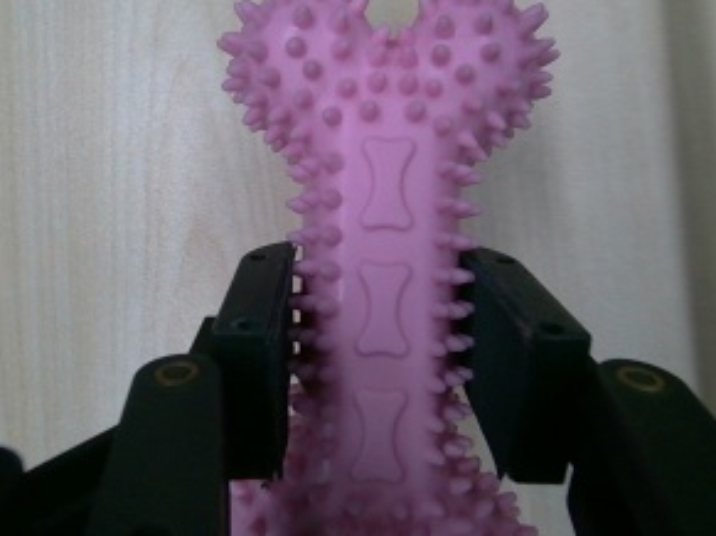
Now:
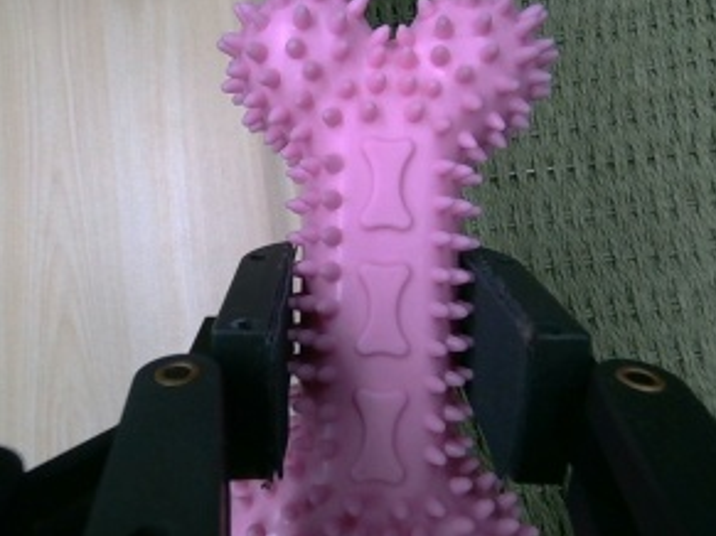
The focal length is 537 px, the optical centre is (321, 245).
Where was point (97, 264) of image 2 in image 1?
hidden
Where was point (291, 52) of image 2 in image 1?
moved
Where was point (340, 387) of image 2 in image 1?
moved
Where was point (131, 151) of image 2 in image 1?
out of view
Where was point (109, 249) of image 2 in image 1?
hidden
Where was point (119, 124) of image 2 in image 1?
out of view
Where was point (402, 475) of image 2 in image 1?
moved
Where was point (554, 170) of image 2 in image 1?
out of view
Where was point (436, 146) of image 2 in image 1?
moved
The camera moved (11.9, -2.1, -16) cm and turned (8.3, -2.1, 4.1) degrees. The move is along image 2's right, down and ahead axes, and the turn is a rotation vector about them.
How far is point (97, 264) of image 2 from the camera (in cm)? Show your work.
In image 1: hidden, so can't triangulate
Depth by eye ≈ 30.5 cm
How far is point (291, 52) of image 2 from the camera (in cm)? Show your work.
In image 1: it moved, so can't triangulate
Depth by eye ≈ 7.5 cm
